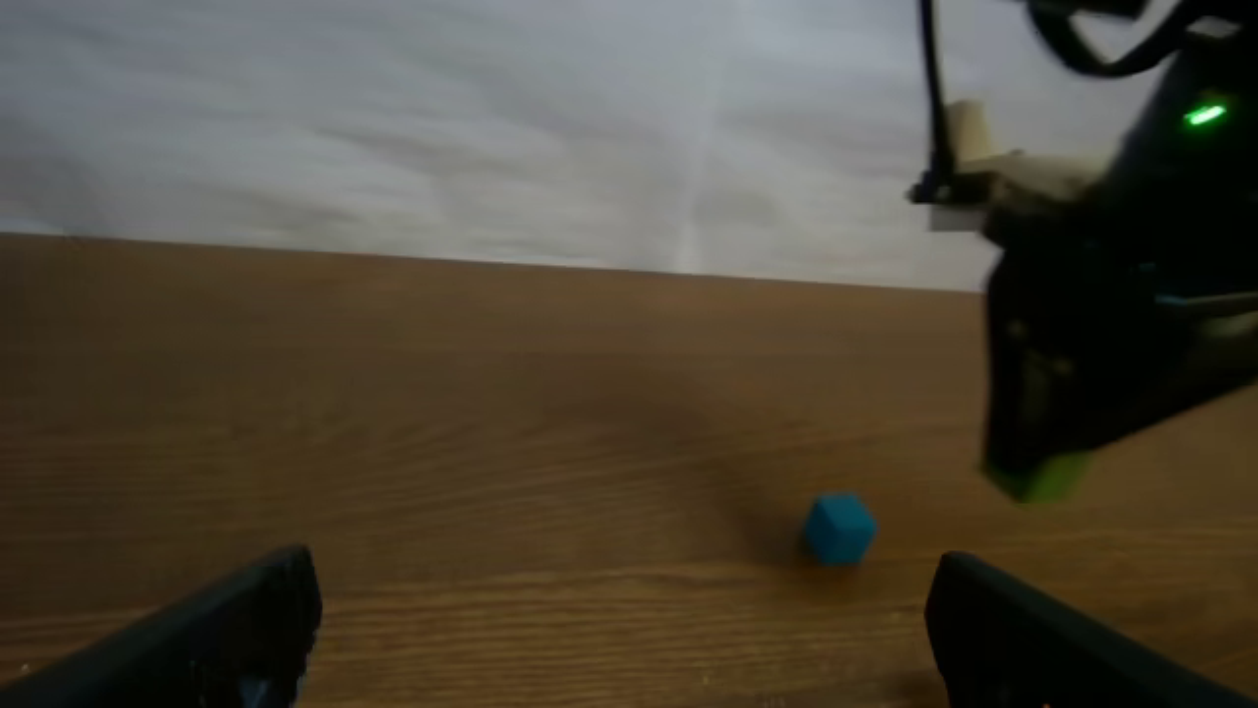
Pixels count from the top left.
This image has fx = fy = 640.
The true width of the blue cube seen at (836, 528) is 3.9 centimeters.
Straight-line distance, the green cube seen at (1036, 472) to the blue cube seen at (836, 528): 11.7 centimeters.
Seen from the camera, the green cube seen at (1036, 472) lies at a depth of 24.6 centimeters.
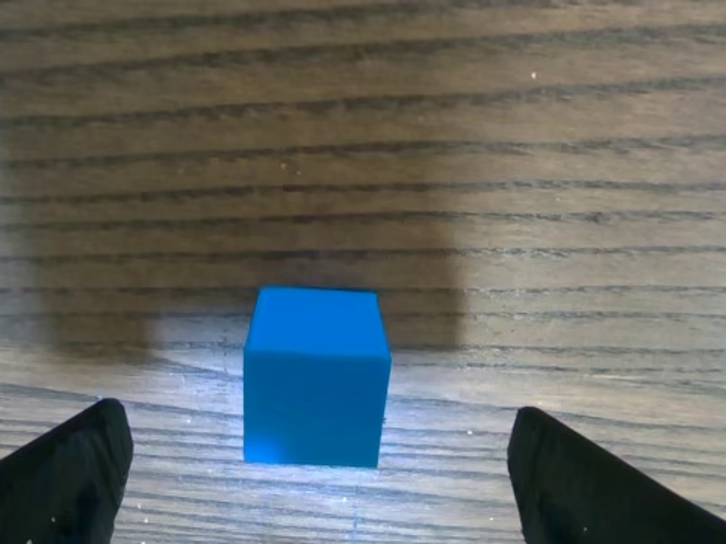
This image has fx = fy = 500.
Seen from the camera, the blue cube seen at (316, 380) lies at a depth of 8.8 centimeters.
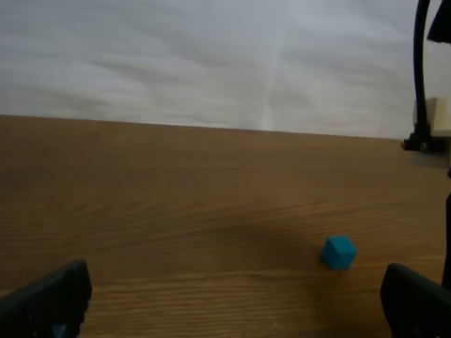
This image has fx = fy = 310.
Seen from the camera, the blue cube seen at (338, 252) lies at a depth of 34.2 centimeters.
